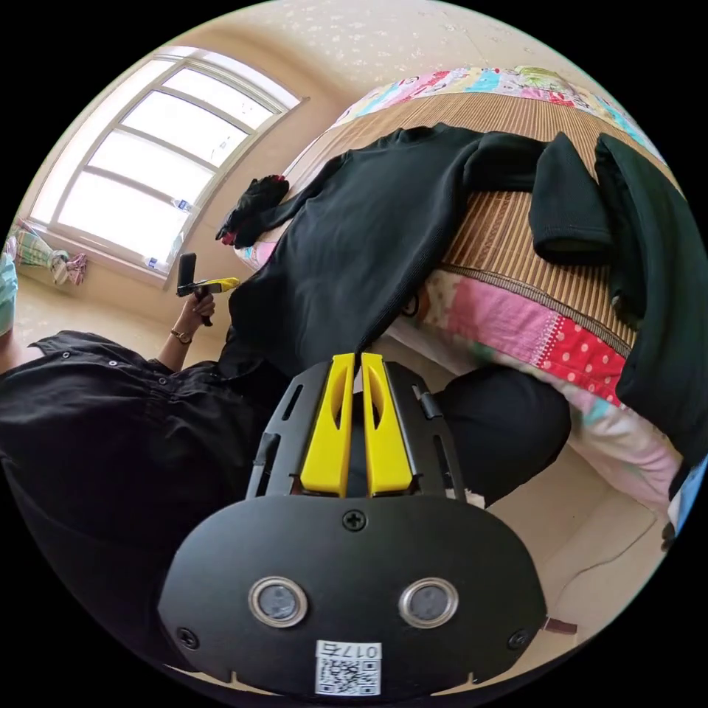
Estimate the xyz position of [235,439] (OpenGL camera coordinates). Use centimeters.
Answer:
(-15.8, -10.3, -23.6)

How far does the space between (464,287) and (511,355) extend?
8.7 centimetres

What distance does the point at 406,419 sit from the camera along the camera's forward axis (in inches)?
3.11

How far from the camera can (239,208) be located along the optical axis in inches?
23.09

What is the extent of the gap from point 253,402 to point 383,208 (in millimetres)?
367

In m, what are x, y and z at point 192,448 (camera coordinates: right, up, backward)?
(-0.197, -0.105, -0.192)

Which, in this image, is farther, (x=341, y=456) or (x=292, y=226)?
(x=292, y=226)

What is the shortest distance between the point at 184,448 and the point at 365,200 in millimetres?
451

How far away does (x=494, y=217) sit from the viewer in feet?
0.59

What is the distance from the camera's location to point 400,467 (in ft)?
0.21

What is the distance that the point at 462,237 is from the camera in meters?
0.20

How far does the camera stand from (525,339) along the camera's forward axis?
16.1 centimetres

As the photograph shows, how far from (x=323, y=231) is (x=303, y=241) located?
0.06 metres

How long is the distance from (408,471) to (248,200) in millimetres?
930

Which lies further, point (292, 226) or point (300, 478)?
point (292, 226)

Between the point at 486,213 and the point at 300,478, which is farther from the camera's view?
the point at 486,213

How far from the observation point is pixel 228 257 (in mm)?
1257

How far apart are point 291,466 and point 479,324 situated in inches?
8.46

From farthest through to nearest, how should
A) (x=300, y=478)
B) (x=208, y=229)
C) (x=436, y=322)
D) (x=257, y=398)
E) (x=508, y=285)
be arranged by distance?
(x=208, y=229) → (x=257, y=398) → (x=436, y=322) → (x=508, y=285) → (x=300, y=478)

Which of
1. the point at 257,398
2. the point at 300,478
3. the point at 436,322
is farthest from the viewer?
the point at 257,398

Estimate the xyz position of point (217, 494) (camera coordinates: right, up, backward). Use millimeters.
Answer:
(-164, -158, -183)

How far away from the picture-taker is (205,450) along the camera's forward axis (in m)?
0.20

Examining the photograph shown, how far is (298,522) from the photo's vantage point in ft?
0.14
